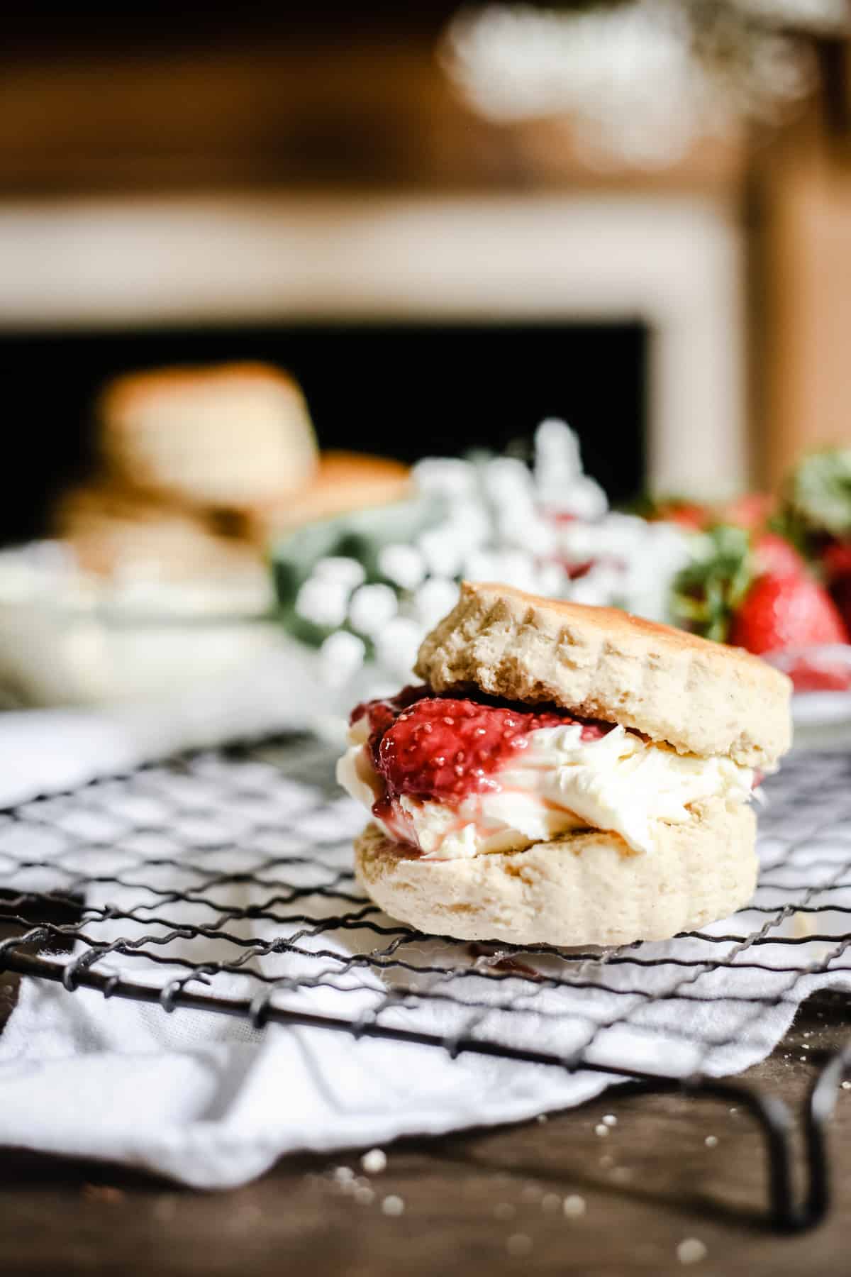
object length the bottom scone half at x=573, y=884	0.06 meters
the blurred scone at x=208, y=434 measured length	0.07 meters
